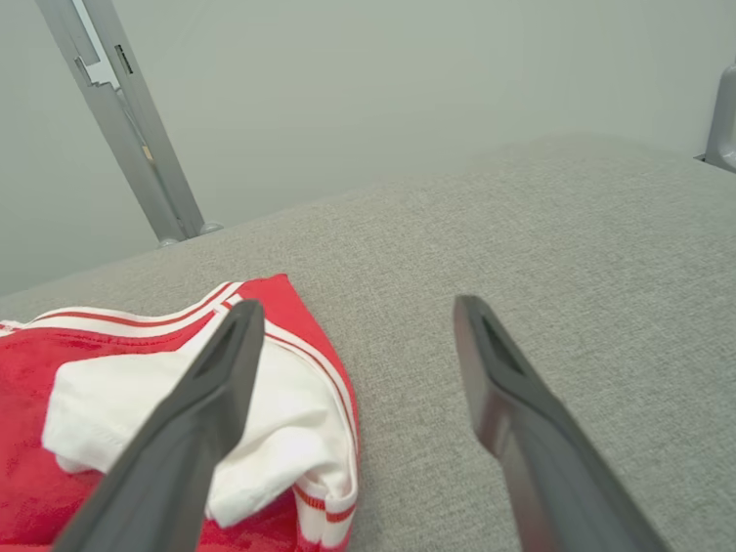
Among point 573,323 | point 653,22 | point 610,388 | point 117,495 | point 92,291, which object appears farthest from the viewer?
point 653,22

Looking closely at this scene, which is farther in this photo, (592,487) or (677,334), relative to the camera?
(677,334)

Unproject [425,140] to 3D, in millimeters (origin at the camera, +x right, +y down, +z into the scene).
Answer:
(91, -214, 764)

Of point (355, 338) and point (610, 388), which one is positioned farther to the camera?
point (355, 338)

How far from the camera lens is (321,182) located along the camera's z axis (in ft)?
2.450

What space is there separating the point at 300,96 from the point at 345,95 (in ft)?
0.216

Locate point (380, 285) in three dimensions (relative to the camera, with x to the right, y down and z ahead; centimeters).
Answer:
(0.8, 0.6, 29.3)

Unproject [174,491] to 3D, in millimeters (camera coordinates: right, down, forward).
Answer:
(-27, 30, 65)

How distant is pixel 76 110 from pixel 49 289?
324 mm

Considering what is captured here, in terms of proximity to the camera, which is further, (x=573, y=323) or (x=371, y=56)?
(x=371, y=56)

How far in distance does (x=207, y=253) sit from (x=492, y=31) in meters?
0.568

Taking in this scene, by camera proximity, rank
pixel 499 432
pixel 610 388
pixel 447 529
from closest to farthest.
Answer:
pixel 499 432 < pixel 447 529 < pixel 610 388

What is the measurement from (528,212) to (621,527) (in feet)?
0.981

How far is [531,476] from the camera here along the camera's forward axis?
0.237ft

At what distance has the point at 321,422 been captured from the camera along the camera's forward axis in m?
0.175

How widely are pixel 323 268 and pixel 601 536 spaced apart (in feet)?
0.883

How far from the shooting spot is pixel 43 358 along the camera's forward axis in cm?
22.9

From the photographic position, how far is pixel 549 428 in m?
0.076

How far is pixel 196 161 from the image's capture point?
2.222 ft

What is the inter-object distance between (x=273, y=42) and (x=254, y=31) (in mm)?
27

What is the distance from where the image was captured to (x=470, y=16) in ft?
2.259

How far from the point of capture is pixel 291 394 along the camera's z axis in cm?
18.3

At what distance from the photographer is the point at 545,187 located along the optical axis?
0.368 meters
